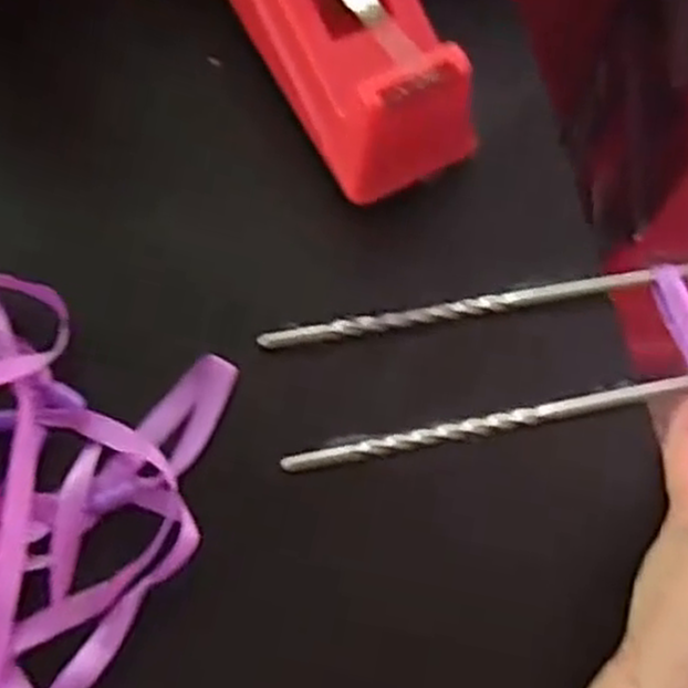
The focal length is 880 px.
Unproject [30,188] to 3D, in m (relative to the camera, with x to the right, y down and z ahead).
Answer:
(-0.184, -0.092, 0.525)

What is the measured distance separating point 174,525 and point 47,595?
48 mm

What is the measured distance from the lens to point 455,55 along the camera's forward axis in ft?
1.06

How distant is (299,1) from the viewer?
0.34 m

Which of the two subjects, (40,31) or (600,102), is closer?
(40,31)

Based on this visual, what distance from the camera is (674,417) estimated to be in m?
0.34

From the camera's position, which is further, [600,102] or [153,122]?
[600,102]

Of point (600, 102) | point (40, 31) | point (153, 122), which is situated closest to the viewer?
point (40, 31)

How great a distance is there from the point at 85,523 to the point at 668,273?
24.9cm

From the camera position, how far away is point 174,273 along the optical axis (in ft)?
1.94

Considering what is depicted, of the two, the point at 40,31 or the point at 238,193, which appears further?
the point at 238,193

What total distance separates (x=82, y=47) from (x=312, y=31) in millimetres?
213

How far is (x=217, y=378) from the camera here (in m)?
0.34

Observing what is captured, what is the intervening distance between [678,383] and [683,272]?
1.92 inches

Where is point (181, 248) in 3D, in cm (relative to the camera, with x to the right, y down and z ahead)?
(-10.6, -6.4, 58.6)

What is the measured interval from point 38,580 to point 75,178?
0.29 metres

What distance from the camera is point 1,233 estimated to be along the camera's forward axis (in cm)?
52.5

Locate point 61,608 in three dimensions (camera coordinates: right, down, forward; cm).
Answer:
(-9.7, 9.1, 31.7)

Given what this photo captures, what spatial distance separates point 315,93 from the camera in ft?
1.16

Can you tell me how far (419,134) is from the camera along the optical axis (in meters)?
0.35

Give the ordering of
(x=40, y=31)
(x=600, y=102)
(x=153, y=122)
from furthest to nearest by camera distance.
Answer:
(x=600, y=102) > (x=153, y=122) > (x=40, y=31)

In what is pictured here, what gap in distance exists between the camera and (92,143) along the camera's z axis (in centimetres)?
53.4

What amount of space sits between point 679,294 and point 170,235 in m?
0.34
